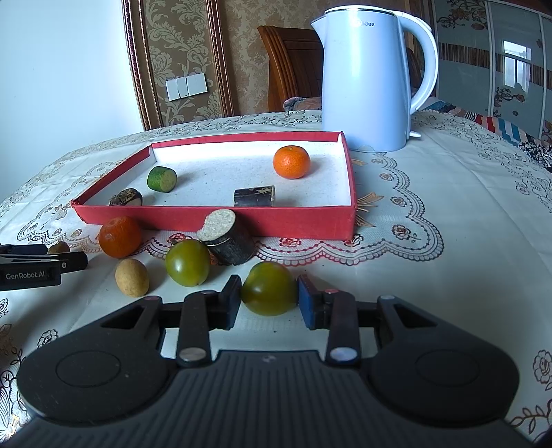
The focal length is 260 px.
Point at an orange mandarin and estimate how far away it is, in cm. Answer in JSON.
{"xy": [292, 161], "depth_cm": 27.9}
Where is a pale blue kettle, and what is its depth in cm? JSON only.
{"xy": [369, 79], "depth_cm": 31.6}
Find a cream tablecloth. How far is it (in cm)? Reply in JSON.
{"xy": [448, 206], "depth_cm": 22.3}
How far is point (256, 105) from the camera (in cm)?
122.7
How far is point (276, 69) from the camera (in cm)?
108.5
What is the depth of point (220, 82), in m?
1.02
